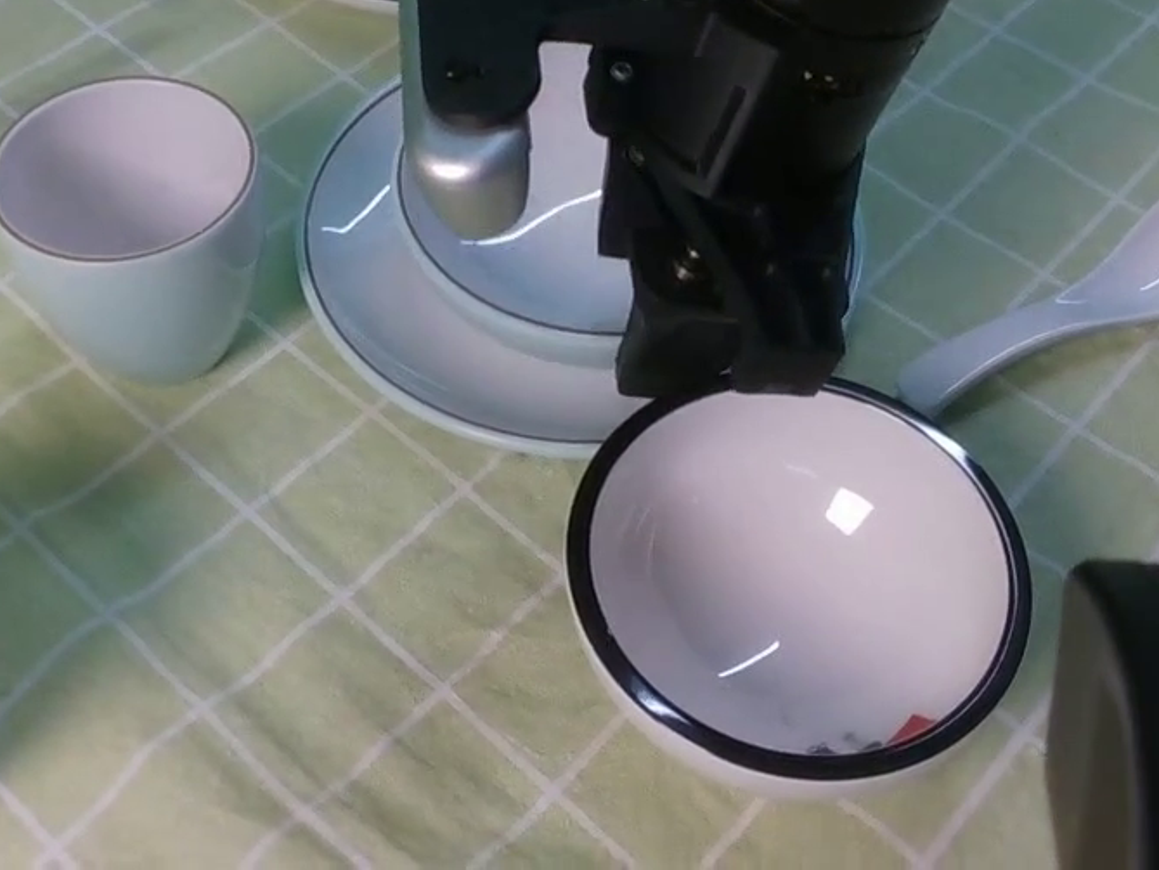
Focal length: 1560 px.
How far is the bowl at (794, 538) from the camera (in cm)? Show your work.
Real size ≈ 11.1 cm
Edge pixels: (575, 609), (1027, 574)
Size in pixels = sqrt((1027 - 575)^2 + (609 - 574)^2) = 453 px
Distance = focal length * real size / size in pixels = 1560 * 11.1 / 453 = 38.2 cm
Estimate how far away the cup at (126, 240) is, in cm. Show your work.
Real size ≈ 8.8 cm
Edge pixels: (118, 79), (133, 380)
Size in pixels = sqrt((133 - 118)^2 + (380 - 79)^2) = 301 px
Distance = focal length * real size / size in pixels = 1560 * 8.8 / 301 = 45.6 cm
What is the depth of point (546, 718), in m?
0.409
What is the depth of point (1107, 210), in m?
0.538
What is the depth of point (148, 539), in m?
0.439
